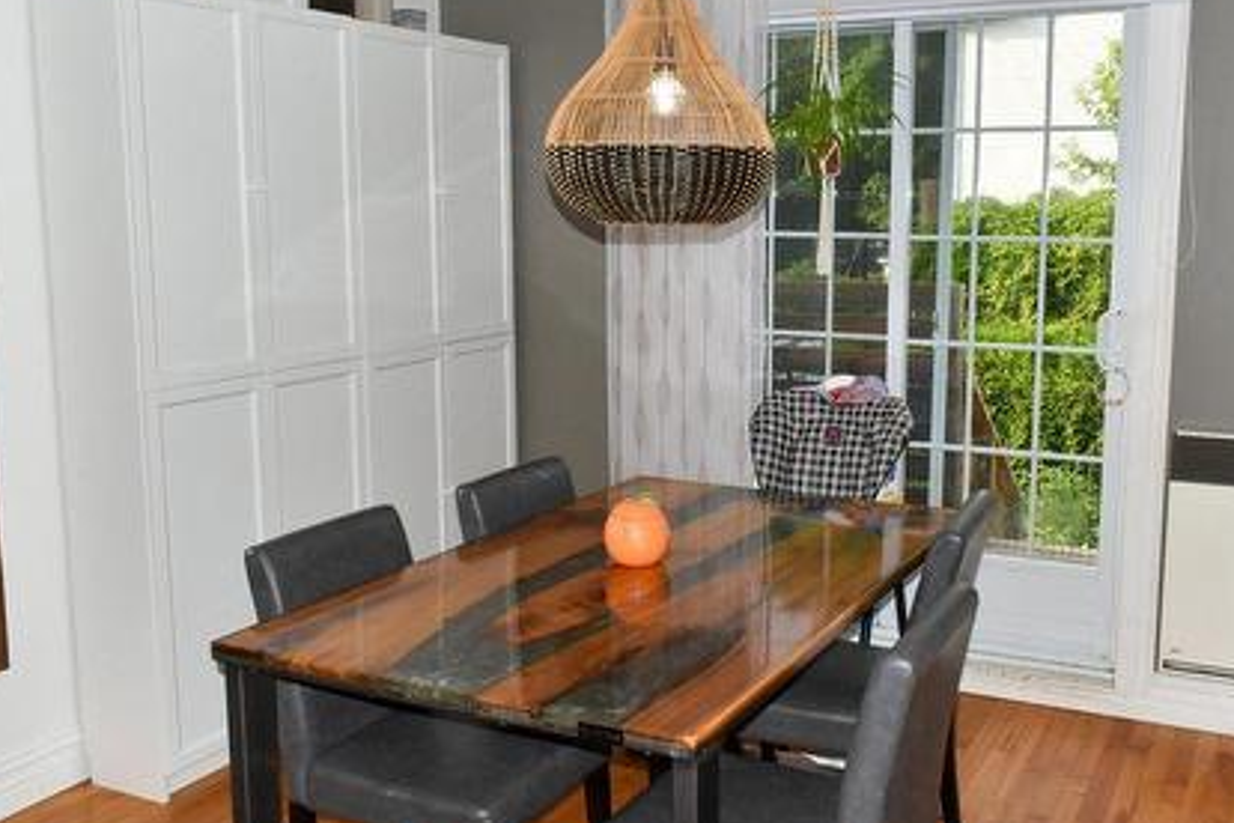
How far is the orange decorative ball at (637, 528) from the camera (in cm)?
271.9
